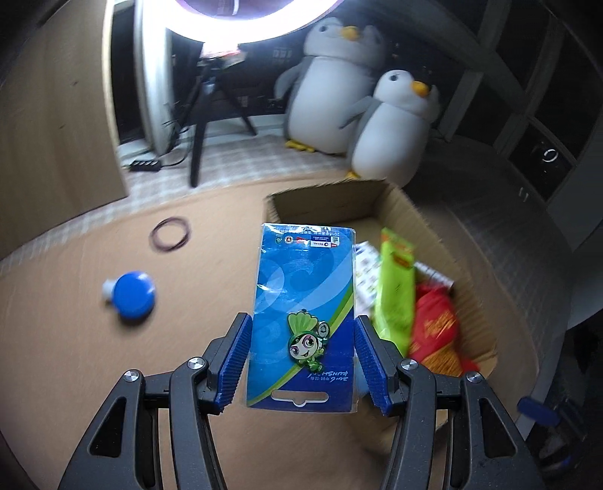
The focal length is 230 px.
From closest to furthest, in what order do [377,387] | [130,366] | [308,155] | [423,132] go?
1. [377,387]
2. [130,366]
3. [423,132]
4. [308,155]

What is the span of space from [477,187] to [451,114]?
326 millimetres

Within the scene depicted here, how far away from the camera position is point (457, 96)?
0.521m

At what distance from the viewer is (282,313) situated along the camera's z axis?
11.4cm

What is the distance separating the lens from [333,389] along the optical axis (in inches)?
3.86

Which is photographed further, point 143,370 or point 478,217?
point 478,217

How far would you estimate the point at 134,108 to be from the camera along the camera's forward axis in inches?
10.78

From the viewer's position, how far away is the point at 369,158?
1.019 ft

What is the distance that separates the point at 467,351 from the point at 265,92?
0.546 m

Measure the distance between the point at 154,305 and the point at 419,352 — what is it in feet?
0.836

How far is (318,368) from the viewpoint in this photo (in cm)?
10.3

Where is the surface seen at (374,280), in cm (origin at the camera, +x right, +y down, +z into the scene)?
(6.5, 2.2, 20.3)

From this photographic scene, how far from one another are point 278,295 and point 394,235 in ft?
0.571

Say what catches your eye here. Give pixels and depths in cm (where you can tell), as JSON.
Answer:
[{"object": "dark elastic ring", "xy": [170, 234]}, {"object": "flat blue card pack", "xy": [302, 286], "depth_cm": 11.8}, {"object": "open cardboard box", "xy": [324, 205], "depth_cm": 26.7}, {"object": "ring-light tripod", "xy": [199, 124]}, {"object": "wooden panel", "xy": [56, 112]}, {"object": "round blue jar", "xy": [133, 298], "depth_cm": 18.1}]

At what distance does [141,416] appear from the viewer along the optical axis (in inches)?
1.80

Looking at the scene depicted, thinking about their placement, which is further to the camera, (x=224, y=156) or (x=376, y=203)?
(x=224, y=156)

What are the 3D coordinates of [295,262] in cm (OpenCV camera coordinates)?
(-0.4, 0.3, 12.5)

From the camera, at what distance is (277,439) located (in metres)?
0.154
